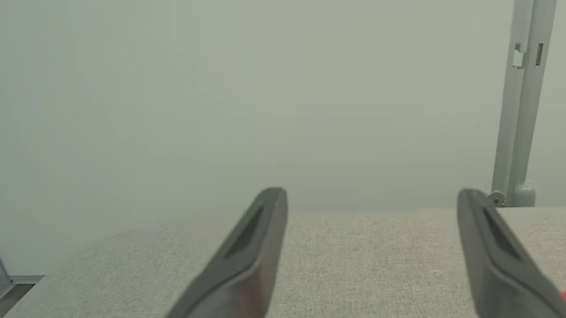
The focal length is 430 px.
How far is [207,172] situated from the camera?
2.648 ft

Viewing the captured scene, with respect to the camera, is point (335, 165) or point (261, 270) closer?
point (261, 270)

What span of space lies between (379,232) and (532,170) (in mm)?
474

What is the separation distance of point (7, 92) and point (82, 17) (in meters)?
0.20

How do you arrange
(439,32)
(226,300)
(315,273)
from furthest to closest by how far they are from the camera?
(439,32)
(315,273)
(226,300)

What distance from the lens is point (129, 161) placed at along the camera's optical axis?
2.690 feet

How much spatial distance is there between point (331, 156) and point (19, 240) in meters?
0.64

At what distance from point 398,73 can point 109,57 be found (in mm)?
468

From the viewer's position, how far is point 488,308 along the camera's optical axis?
77 millimetres

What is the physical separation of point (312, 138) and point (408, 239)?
37.2 cm

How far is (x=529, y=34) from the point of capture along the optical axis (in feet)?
2.11

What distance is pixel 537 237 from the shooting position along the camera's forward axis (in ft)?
1.25

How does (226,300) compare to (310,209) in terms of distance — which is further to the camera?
(310,209)

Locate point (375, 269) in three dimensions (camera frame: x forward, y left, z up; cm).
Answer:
(36.6, -8.2, -9.8)

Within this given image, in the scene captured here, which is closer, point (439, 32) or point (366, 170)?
point (439, 32)

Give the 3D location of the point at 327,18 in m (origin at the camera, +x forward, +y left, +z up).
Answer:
(0.677, -0.071, 0.219)

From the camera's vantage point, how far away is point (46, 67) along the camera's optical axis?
30.40 inches

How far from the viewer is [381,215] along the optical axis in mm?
468

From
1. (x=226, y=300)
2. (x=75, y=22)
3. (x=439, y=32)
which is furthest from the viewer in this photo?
(x=75, y=22)

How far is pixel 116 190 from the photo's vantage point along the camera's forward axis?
847 millimetres

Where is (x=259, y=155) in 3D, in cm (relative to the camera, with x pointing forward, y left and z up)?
(78.1, 3.8, 0.5)

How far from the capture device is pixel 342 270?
1.216ft

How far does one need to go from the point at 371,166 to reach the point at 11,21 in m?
0.63
